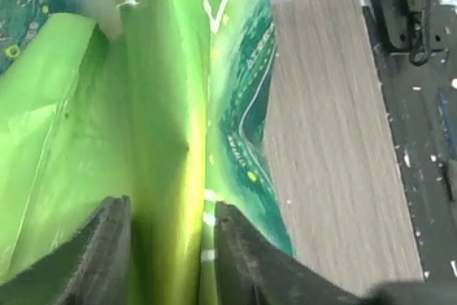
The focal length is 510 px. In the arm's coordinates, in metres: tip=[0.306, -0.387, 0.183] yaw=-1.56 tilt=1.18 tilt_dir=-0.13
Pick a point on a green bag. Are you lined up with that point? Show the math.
Green bag: pixel (120, 75)
Spot straight below the gripper: (171, 213)
Gap right in the image ≈ -0.015 m
Gap up in the image ≈ 0.046 m
Image right, in the arm's axes = (cos(yaw), sin(yaw)) = (cos(-1.56), sin(-1.56)) = (0.011, -1.000)
Image up, in the arm's axes = (-sin(yaw), cos(yaw)) = (1.000, 0.011)
Move = gap right × image right + gap up × image up = -0.015 × (0.011, -1.000) + 0.046 × (1.000, 0.011) = (0.046, 0.016) m
Goal = tip + move = (0.306, -0.387) + (0.046, 0.016) = (0.352, -0.371) m
Length of the move = √(0.046² + 0.016²) = 0.049 m
Lined up (within 0.02 m)? 0.049 ≥ 0.02, so no
